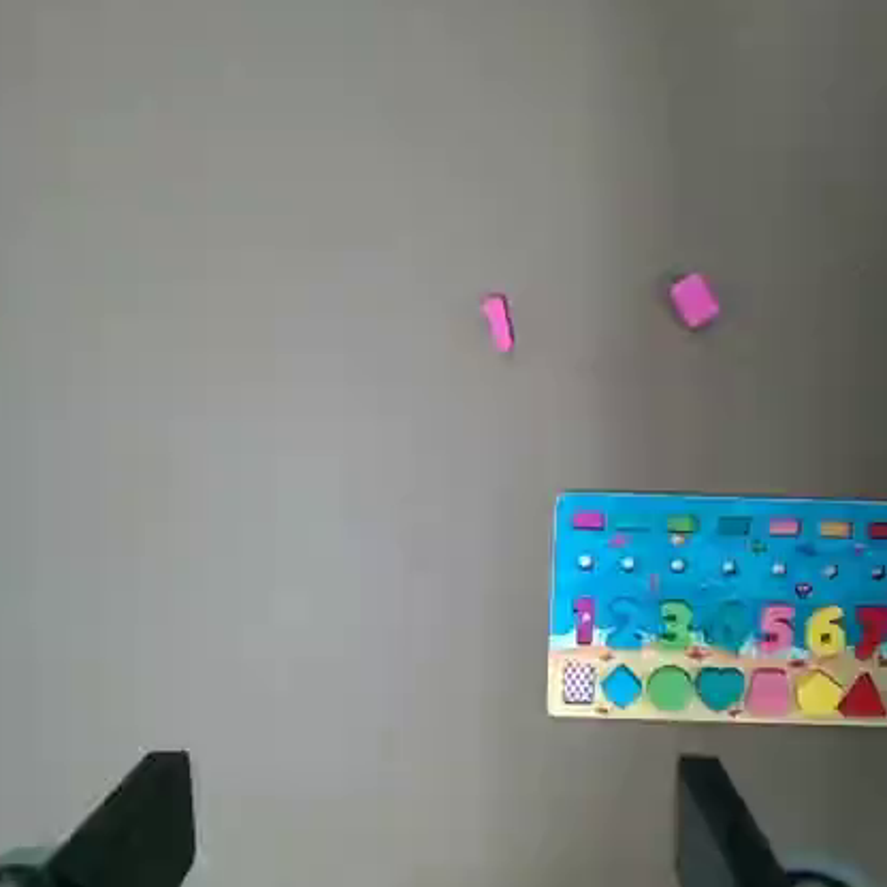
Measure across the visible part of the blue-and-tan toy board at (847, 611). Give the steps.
Actual size: about 17.7 cm
Opposite edges: (843, 723), (851, 502)
Size in the image = sqrt((851 - 843)^2 + (723 - 502)^2) = 221 px
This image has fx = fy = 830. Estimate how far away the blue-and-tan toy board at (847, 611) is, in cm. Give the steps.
Distance from the camera = focal length * actual size / size in the image = 830 * 17.7 / 221 = 66.5 cm
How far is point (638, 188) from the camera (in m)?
0.583
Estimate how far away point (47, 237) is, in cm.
59.3
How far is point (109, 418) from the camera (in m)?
0.617
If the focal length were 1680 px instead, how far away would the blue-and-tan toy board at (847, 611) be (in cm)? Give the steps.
Distance from the camera = focal length * actual size / size in the image = 1680 * 17.7 / 221 = 134.6 cm
